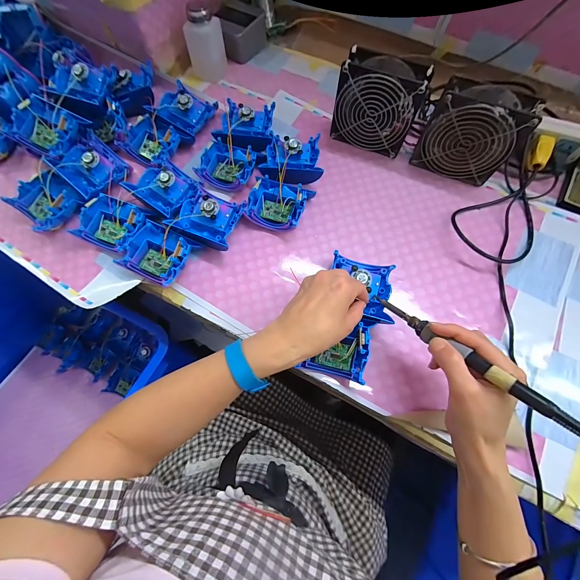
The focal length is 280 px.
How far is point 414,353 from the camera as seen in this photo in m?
0.36

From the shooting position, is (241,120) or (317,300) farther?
(241,120)

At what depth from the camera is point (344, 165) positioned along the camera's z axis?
1.522ft

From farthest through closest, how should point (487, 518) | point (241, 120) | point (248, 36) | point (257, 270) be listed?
point (248, 36)
point (241, 120)
point (257, 270)
point (487, 518)

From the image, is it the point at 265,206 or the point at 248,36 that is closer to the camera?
the point at 265,206

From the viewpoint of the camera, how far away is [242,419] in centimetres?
48.0

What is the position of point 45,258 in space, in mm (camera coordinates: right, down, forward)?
(-362, -47, 399)

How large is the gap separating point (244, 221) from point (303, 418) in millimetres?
401

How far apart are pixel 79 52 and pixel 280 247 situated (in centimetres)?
51.3

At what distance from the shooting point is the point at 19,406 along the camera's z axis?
0.68 meters

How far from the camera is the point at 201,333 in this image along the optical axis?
0.59 metres

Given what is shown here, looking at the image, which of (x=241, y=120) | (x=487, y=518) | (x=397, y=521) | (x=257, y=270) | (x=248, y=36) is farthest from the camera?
(x=397, y=521)

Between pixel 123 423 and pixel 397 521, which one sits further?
pixel 397 521

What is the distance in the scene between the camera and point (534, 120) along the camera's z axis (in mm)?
346

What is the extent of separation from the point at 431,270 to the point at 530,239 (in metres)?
0.16

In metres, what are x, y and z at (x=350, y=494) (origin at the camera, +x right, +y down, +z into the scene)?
(0.098, 0.335, 0.456)

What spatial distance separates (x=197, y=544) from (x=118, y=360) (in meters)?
0.66

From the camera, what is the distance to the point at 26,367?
710mm

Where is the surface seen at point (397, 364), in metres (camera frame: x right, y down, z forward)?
(0.137, 0.095, 0.356)

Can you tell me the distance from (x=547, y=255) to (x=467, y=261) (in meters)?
0.12

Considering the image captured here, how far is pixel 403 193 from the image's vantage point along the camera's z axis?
1.457 ft

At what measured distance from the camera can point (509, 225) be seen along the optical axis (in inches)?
16.63

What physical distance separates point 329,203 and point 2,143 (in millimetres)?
532
